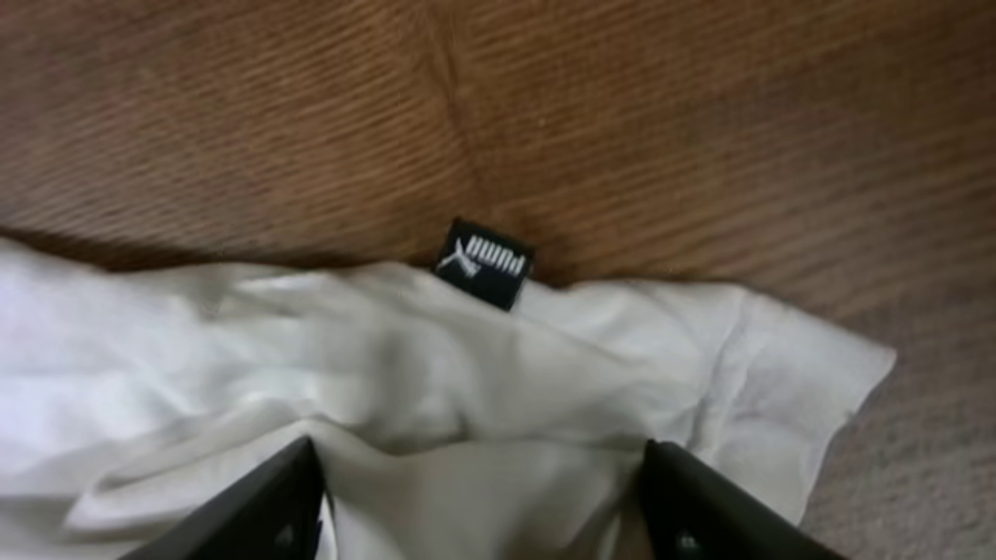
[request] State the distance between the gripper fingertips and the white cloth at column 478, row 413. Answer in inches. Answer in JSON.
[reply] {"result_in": 0.4}
